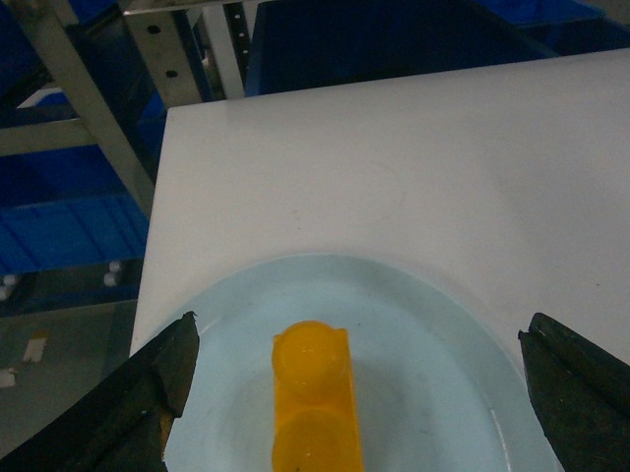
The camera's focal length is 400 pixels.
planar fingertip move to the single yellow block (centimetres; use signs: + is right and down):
[-1.2, +4.4]
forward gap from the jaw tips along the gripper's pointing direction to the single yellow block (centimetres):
1.5
